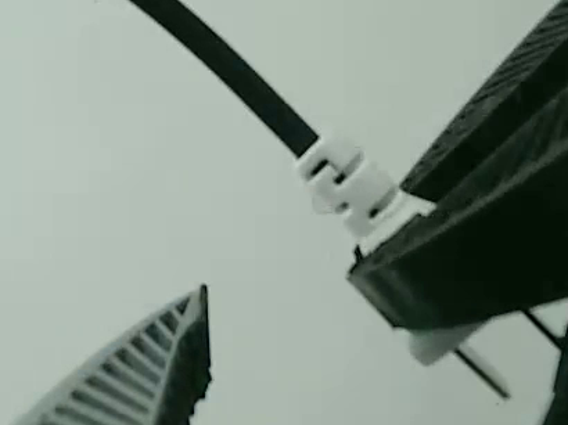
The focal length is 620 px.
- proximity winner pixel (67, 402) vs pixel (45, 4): Pixel (67, 402).
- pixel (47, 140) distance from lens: 20 inches.
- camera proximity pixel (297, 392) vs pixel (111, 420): Pixel (111, 420).
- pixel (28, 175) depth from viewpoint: 19 inches.
